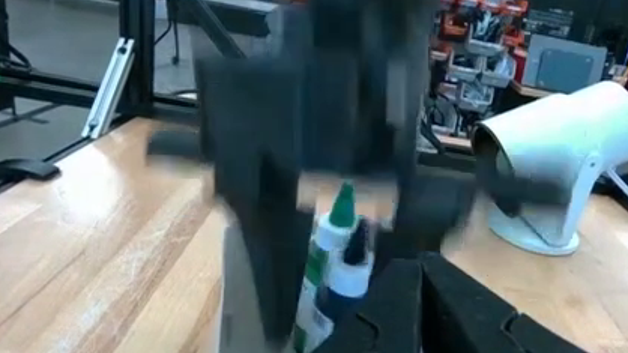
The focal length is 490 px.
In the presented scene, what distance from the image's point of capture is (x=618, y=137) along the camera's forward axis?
0.446m

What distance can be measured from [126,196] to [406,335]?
472 mm

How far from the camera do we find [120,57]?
0.672 meters

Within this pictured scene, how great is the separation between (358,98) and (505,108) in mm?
2217

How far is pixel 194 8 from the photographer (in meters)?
0.663

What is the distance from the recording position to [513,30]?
6.741 feet

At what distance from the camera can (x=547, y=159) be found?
1.471 feet

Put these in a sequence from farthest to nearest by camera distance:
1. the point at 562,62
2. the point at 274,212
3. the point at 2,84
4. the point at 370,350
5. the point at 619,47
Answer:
the point at 619,47, the point at 562,62, the point at 2,84, the point at 274,212, the point at 370,350

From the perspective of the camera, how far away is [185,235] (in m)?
0.445

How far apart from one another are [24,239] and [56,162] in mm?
161

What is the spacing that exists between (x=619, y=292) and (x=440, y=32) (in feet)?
5.959

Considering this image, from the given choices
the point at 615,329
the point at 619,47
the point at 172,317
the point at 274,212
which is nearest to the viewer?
the point at 274,212

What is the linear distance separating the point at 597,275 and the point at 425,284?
0.464 meters

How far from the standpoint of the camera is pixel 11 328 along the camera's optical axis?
318 millimetres

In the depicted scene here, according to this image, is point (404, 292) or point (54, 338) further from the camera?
point (54, 338)

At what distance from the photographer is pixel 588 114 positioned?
0.450m

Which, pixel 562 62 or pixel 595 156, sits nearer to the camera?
pixel 595 156

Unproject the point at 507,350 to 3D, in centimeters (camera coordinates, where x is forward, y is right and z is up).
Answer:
(6.0, 2.5, -2.3)

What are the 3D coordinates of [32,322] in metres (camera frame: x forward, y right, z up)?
(0.325, -0.175, -0.092)

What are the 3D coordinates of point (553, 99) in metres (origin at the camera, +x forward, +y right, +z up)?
(0.474, 0.246, 0.079)

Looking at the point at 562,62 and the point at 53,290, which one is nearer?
the point at 53,290

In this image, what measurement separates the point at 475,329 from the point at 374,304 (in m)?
0.017

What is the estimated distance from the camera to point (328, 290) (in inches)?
9.84
